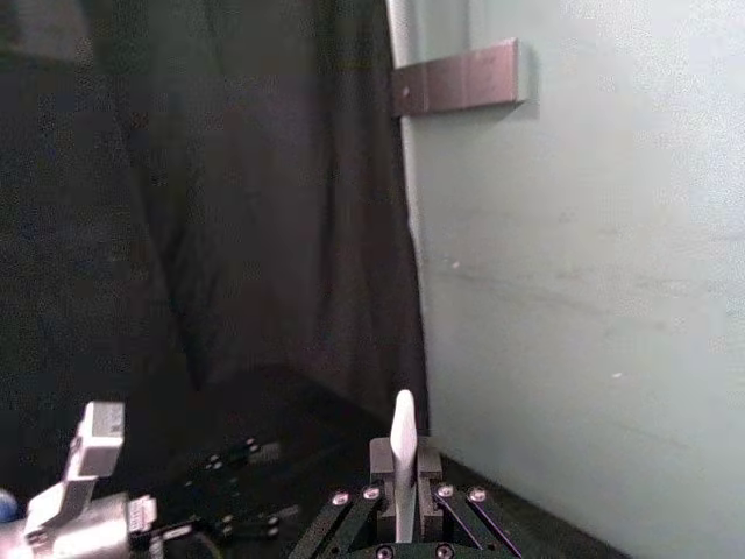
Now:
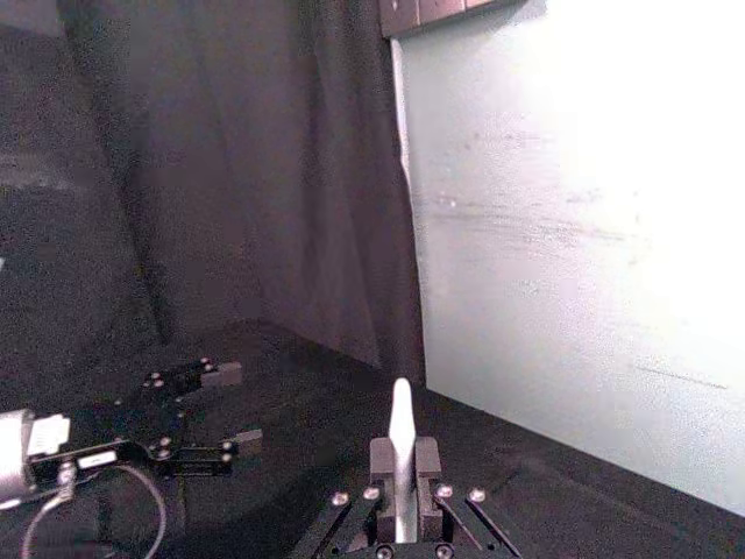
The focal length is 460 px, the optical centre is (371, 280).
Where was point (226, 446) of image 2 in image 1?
[273, 521]
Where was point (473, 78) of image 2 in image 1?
[474, 160]
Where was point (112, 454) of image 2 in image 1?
[187, 528]
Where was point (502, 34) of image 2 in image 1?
[500, 127]
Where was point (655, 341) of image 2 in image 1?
[629, 403]
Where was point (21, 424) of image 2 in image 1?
[124, 508]
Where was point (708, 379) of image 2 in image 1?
[673, 438]
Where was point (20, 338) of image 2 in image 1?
[77, 390]
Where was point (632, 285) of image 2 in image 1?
[610, 354]
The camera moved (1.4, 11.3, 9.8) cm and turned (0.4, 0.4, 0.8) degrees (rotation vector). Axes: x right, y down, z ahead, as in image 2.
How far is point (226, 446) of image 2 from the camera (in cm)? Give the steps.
Same point in image 1: (273, 521)
Lens distortion: small
With the camera's turn undone = (273, 521) rotated by (-0.4, -0.4, -0.8) degrees = (273, 527)
Disparity in y = 527 - 446 = 81 px
Pixels from centre = 527 - 280 = 247 px
Depth = (focal length · move down - pixels from centre · move ahead) / disparity = (460 · 11.3 - 247 · 9.8) / 81 = (5198 - 2420.6) / 81 = 2777.4 / 81 = 34.3 cm
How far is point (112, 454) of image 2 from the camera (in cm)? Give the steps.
Same point in image 1: (187, 528)
Lens distortion: small
With the camera's turn undone = (187, 528) rotated by (-0.4, -0.4, -0.8) degrees = (186, 535)
Disparity in y = 535 - 454 = 81 px
Pixels from centre = 535 - 280 = 255 px
Depth = (focal length · move down - pixels from centre · move ahead) / disparity = (460 · 11.3 - 255 · 9.8) / 81 = (5198 - 2499) / 81 = 2699 / 81 = 33.3 cm
